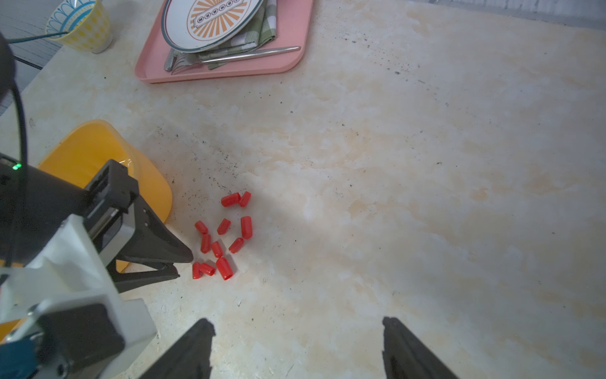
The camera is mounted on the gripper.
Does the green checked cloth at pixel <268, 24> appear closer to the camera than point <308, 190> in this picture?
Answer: nope
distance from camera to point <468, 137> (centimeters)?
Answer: about 22.3 centimeters
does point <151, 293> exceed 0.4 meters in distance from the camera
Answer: nope
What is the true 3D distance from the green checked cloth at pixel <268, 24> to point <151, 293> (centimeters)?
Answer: about 37.8 centimeters
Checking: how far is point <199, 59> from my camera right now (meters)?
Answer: about 0.332 meters
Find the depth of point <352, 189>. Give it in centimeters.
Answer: about 23.3 centimeters
